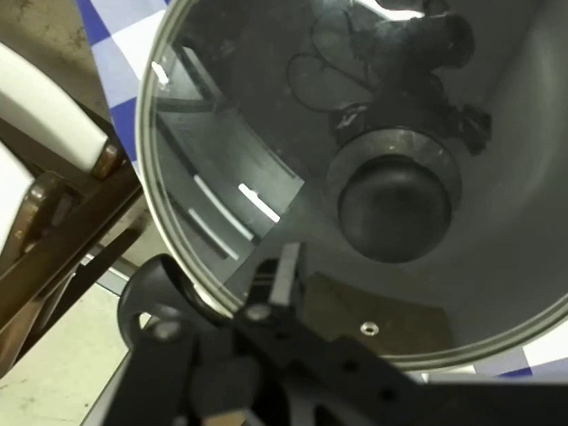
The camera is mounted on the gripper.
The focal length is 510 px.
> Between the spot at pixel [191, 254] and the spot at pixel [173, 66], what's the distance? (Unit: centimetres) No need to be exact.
About 10 cm, straight-line.
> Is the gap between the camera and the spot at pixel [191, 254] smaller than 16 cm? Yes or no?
no
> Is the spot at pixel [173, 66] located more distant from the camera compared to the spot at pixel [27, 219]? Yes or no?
no
